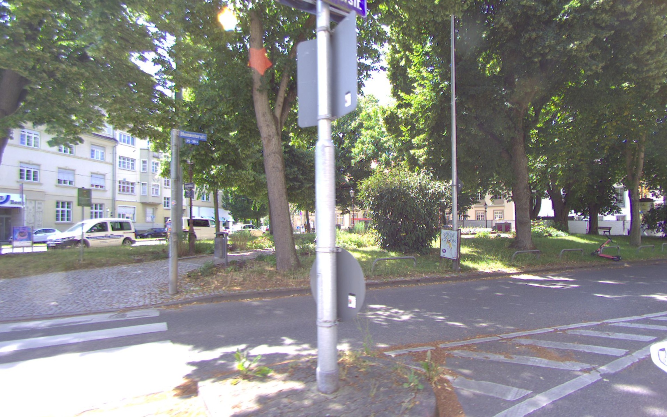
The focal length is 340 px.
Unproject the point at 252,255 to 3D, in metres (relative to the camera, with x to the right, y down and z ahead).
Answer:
(-2.67, 1.37, 10.94)

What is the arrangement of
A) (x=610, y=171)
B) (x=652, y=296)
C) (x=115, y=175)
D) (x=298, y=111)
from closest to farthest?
(x=298, y=111) < (x=652, y=296) < (x=610, y=171) < (x=115, y=175)

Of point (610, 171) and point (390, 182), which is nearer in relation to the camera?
point (390, 182)

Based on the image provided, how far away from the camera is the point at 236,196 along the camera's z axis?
58.9 meters

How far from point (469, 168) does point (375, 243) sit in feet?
25.7

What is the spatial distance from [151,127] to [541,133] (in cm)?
1605

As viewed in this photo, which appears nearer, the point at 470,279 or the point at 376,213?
the point at 470,279

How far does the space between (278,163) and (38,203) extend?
3963cm

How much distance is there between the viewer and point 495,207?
171ft

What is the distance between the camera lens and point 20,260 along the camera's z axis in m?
9.14

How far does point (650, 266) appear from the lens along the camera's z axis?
485 inches

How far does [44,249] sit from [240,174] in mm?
9244

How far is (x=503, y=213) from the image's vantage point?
2030 inches

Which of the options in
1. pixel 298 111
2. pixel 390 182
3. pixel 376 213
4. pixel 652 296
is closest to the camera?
pixel 298 111

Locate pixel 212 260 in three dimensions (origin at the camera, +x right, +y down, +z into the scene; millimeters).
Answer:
(-3477, 1338, 9609)

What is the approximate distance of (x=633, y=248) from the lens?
16.7 m

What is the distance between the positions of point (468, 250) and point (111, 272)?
40.0 feet

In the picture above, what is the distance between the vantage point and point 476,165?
18256mm

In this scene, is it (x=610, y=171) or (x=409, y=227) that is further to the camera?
(x=610, y=171)

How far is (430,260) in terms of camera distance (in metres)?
11.2

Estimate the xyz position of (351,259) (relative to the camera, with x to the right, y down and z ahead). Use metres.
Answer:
(0.47, 1.44, 10.59)

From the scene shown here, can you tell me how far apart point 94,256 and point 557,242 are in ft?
64.6

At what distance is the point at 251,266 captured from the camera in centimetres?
866
